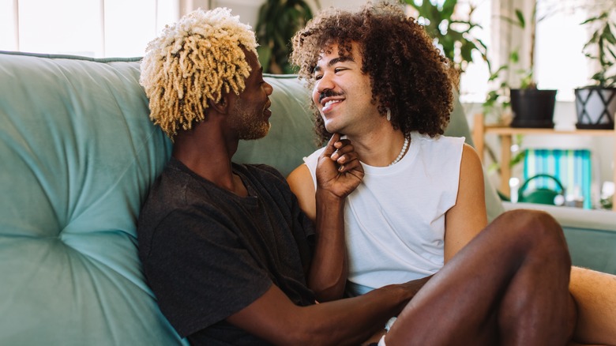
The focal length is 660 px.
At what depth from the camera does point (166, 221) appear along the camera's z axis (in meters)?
1.11

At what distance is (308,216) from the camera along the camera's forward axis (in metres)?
1.51

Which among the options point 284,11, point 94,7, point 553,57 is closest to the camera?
point 94,7

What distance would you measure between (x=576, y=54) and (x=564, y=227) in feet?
10.9

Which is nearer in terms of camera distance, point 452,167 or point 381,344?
point 381,344

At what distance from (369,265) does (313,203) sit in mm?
195

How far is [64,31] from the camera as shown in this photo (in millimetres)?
2123

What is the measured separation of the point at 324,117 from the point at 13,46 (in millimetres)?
1047

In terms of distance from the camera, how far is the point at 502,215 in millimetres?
1184

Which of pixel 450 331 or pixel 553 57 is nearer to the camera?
pixel 450 331

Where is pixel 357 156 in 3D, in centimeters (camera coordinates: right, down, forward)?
(11, -4, 153)

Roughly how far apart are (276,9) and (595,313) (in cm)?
219

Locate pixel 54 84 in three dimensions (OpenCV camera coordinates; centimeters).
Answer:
(-46, -16, 119)

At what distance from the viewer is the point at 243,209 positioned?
1.25 metres

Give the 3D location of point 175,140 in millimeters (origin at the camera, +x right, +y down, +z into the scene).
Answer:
(-261, -65, 1301)

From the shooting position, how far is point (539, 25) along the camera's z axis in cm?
495

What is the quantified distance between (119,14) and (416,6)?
1634 mm

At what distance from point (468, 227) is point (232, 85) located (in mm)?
635

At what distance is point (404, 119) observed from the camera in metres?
1.59

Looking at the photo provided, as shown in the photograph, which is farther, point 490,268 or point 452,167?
point 452,167

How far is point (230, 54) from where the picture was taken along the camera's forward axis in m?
1.26

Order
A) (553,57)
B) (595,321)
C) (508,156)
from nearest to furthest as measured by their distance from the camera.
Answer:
(595,321)
(508,156)
(553,57)

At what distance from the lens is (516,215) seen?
1170mm
